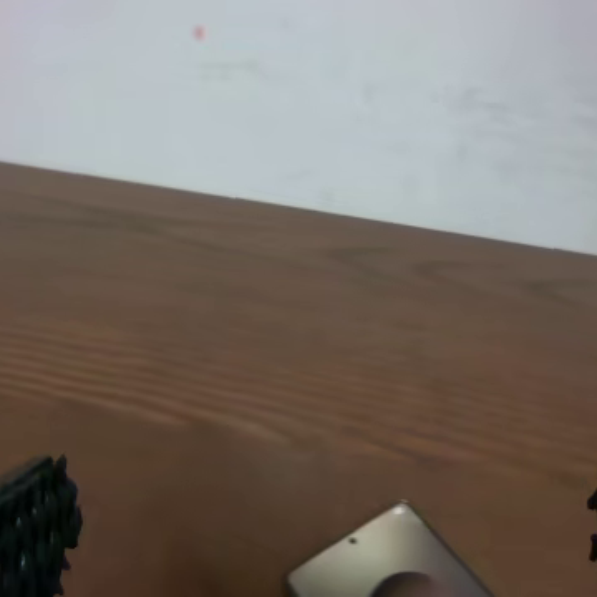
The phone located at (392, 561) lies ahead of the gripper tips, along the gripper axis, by 10.5 cm.
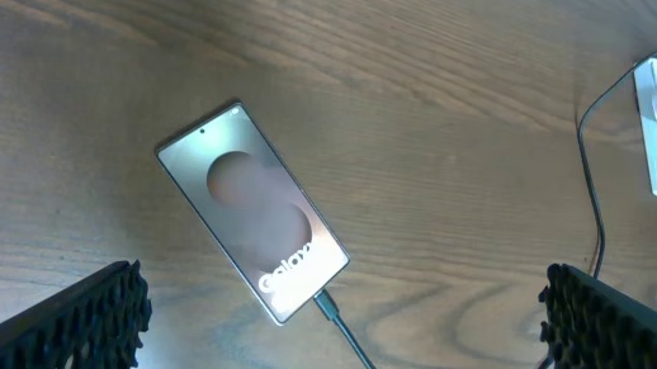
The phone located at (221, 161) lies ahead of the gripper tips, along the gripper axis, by 21.2 cm.
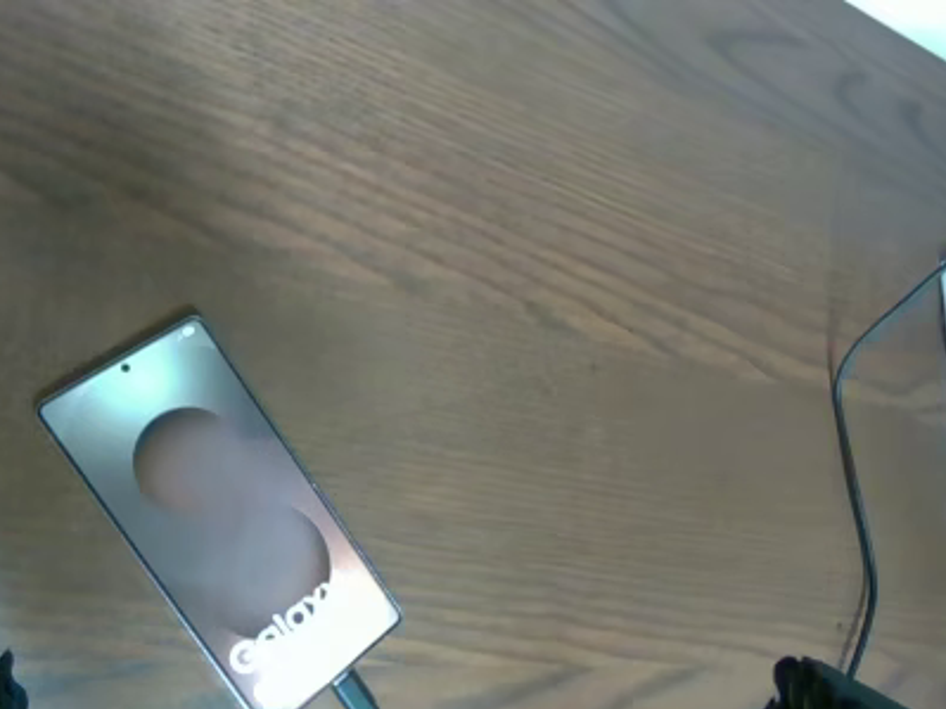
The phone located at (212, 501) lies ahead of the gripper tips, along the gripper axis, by 20.9 cm.
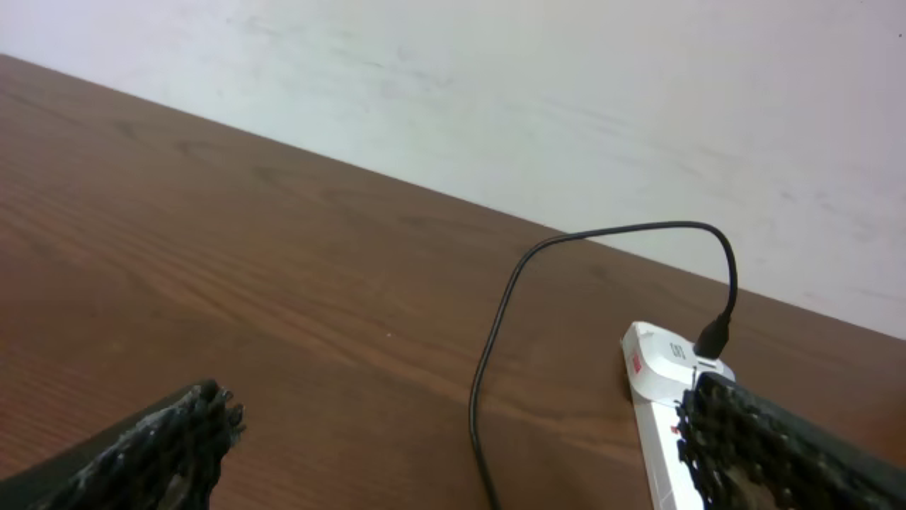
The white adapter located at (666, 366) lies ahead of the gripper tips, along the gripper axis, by 19.1 cm.
